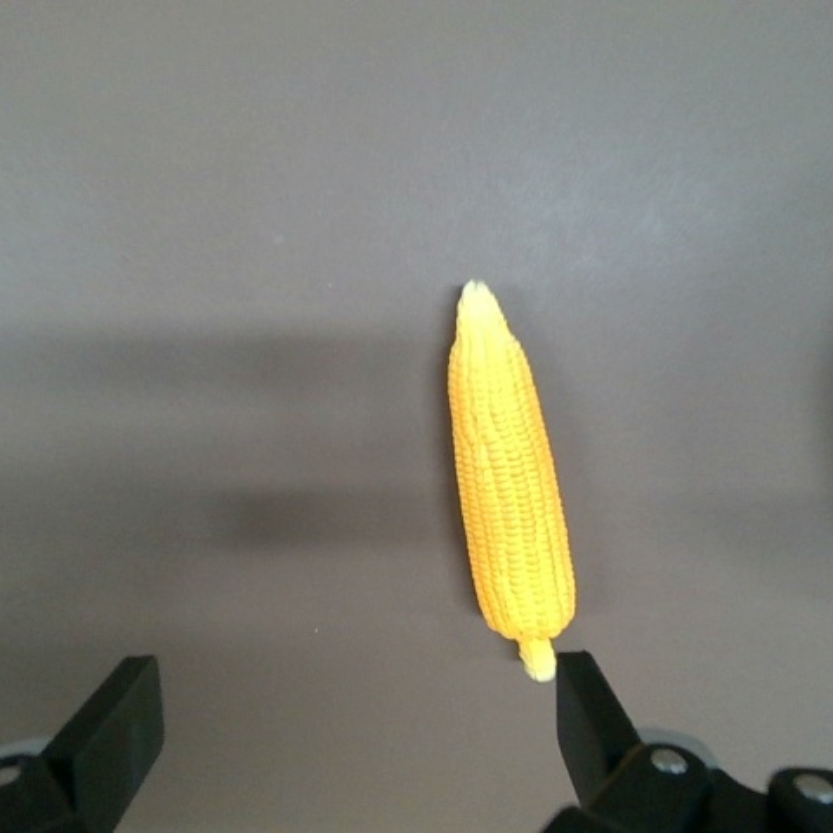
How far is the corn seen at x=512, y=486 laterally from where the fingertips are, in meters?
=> 0.063 m right
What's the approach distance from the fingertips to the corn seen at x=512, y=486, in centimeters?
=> approximately 15.3 cm
